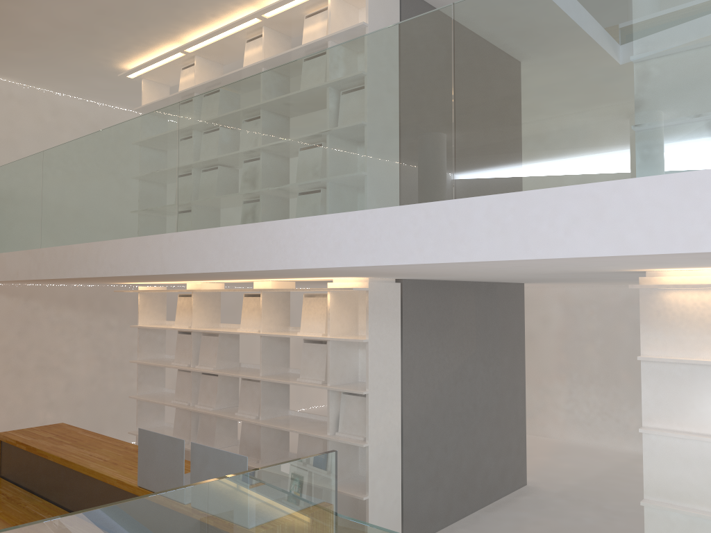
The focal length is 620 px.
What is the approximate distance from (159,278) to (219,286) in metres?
1.21

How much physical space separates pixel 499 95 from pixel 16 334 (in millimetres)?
5796

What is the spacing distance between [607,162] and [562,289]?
5.73 m

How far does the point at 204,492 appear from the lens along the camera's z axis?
2.20 m

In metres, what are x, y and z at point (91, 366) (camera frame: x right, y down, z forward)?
(-2.91, 1.10, 6.81)

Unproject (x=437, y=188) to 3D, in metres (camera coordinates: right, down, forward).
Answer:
(0.31, -0.30, 2.34)

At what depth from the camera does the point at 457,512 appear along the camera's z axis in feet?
15.3

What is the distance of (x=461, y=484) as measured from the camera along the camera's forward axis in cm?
473

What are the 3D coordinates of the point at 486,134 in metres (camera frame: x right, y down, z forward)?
(0.47, -0.47, 2.21)

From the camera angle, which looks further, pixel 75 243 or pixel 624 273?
pixel 75 243

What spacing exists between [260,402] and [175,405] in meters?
1.03

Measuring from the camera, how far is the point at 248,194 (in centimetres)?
307

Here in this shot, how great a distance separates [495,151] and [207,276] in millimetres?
2125

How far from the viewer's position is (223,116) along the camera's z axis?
10.6 feet

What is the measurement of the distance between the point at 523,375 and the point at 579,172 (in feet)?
12.8

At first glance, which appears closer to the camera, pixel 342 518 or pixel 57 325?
pixel 342 518

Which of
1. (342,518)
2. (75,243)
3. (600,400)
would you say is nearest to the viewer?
(342,518)

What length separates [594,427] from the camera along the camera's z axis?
23.2ft

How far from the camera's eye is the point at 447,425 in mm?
4604

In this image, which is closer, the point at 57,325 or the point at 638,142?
the point at 638,142

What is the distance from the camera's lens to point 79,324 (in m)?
6.72

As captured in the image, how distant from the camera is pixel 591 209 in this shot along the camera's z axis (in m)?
1.84

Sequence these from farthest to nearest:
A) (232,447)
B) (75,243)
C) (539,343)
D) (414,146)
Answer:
(539,343), (232,447), (75,243), (414,146)
